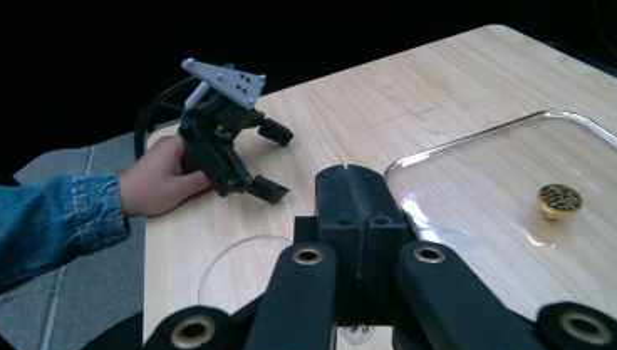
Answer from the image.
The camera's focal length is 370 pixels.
(1) Let me know the depth of the small brass knob. Measure in mm. A rough figure will do.
Solution: 306
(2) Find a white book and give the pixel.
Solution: no white book in this image
